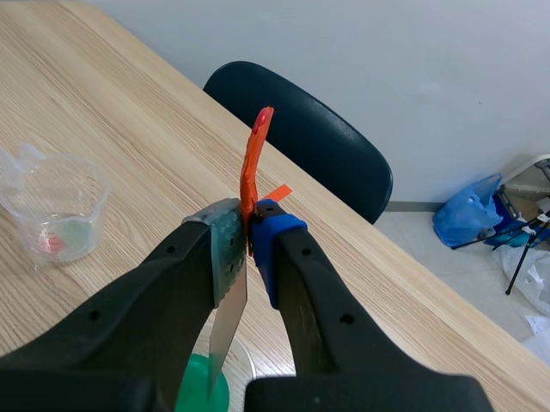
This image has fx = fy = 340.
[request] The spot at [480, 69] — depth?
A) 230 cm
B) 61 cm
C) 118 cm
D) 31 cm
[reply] C) 118 cm
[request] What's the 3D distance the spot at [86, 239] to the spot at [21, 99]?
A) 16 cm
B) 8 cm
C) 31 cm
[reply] C) 31 cm
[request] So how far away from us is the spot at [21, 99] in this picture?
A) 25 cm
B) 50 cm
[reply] B) 50 cm
